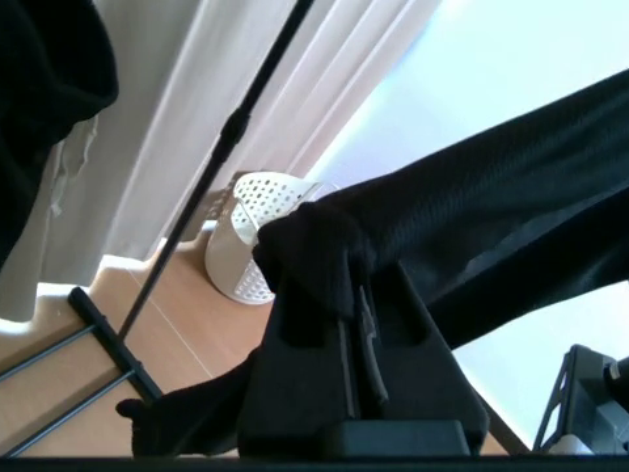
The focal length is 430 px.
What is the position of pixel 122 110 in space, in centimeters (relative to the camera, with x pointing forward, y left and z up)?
(70.8, 32.5, 21.2)

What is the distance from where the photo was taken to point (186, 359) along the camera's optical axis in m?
1.217

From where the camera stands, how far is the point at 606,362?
2.008 ft

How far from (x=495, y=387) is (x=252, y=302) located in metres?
0.999

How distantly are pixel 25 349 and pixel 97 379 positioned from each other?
0.183 m

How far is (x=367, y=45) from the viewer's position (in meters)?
1.199

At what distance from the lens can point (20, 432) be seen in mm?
909

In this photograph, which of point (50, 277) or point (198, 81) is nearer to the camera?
point (198, 81)

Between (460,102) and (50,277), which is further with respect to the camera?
(460,102)

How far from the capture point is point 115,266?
49.34 inches

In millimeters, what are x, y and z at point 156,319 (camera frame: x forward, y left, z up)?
(1244, 468, -247)

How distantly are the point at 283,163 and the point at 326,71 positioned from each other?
421 mm

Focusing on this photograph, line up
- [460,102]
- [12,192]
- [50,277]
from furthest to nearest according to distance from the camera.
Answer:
[460,102]
[50,277]
[12,192]

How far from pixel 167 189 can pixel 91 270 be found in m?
0.302

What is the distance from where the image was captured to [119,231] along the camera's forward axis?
3.630 ft

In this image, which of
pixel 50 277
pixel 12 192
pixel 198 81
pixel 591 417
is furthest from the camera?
pixel 50 277

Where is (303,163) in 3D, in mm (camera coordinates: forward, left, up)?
(1635, 44, 280)

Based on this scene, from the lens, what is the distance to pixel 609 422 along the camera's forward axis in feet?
1.777

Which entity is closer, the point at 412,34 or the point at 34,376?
the point at 34,376

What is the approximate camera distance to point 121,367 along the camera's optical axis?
1.098 m

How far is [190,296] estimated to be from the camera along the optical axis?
1357 millimetres

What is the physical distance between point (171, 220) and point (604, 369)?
1.056m

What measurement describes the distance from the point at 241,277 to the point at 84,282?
443mm
